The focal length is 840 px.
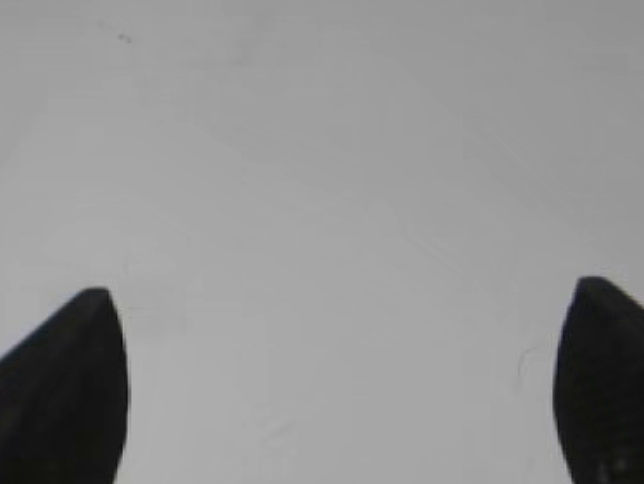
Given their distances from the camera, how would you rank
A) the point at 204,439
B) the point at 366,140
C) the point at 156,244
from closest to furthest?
the point at 204,439 → the point at 156,244 → the point at 366,140

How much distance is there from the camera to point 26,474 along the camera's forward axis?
9.0 cm

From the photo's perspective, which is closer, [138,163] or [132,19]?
[138,163]

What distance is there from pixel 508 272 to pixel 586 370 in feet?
0.884

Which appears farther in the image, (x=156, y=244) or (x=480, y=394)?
(x=156, y=244)

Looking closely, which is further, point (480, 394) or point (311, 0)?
point (311, 0)

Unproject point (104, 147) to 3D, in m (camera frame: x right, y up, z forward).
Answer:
(-0.103, 0.045, 0.406)

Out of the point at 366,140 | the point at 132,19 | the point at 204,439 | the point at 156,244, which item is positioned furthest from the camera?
the point at 132,19

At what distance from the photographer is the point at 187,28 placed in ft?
1.478

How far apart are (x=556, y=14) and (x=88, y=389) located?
421 millimetres

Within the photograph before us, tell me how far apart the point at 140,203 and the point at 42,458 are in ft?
0.996

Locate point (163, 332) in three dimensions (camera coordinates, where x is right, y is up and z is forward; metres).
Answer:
(-0.065, -0.037, 0.355)

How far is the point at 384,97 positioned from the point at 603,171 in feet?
0.377

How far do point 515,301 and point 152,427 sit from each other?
0.159 m

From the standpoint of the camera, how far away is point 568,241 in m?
0.386

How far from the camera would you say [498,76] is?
0.440m

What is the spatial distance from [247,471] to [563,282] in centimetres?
15.8

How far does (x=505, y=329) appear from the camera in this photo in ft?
1.185

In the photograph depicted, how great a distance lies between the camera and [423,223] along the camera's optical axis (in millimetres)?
388

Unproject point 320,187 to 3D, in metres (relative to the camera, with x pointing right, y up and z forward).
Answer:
(-0.001, 0.026, 0.397)

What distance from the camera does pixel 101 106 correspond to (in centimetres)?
41.9

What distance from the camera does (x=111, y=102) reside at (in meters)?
0.420

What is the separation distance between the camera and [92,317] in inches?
4.30
